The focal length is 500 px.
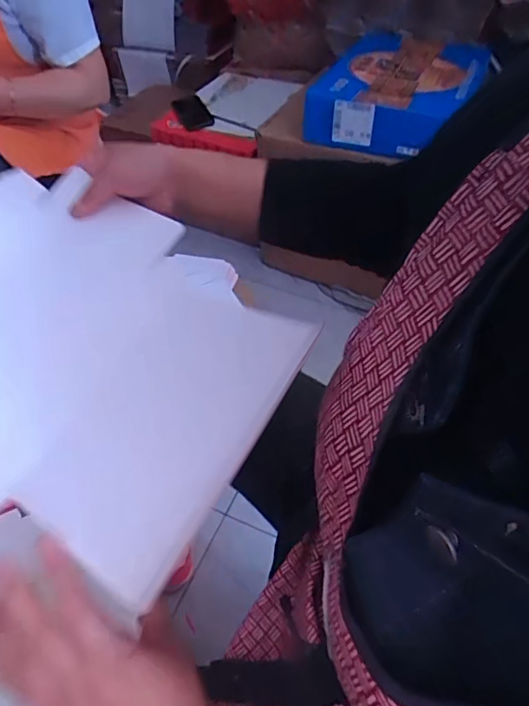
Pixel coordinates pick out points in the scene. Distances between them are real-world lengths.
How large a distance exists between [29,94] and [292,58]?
0.875 meters

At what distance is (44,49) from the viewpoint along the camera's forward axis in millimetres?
902

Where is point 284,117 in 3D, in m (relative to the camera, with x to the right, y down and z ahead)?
(0.048, -0.552, 1.175)

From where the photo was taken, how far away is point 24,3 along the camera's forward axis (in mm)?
871

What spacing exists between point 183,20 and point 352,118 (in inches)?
41.07

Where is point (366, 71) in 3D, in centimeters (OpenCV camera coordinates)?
(23.1, -63.7, 113.4)

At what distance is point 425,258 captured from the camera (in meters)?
0.256

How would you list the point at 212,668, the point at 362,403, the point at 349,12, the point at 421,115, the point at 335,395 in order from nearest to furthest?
the point at 362,403
the point at 335,395
the point at 212,668
the point at 421,115
the point at 349,12

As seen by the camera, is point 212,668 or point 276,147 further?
point 276,147

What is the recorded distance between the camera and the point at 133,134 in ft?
5.214

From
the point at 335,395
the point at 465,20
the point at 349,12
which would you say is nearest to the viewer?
the point at 335,395

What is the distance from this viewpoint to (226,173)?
1.497 ft

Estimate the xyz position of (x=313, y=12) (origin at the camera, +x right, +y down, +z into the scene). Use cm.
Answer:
(13.5, -93.8, 138.0)

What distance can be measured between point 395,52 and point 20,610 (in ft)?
4.455

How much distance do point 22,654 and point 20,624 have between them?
0.017 m

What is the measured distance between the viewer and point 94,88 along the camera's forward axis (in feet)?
3.182

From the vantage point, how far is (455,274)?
0.237 metres

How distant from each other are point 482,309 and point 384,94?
0.954 metres

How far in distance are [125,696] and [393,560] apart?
0.594 ft

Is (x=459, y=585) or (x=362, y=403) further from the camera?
(x=362, y=403)

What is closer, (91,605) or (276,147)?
(91,605)

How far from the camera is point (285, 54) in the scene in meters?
1.475

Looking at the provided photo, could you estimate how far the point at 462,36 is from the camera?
126.5 cm
